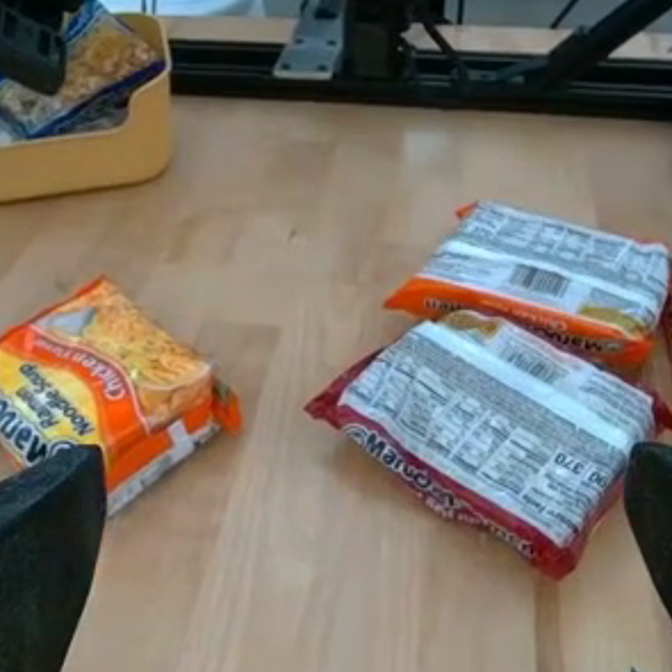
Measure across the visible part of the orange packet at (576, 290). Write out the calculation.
True size ~ 12.1 cm
Opposite edges: (433, 254), (658, 312)
Apparent size = sqrt((658 - 433)**2 + (312 - 254)**2) = 232 px
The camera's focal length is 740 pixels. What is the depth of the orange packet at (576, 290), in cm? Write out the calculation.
Depth = focal length * true size / apparent size = 740 * 12.1 / 232 = 38.6 cm
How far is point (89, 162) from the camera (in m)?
0.508
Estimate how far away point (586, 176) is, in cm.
52.9
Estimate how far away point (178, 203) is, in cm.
52.2
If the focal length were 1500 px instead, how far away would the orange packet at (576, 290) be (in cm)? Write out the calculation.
Depth = focal length * true size / apparent size = 1500 * 12.1 / 232 = 78.2 cm
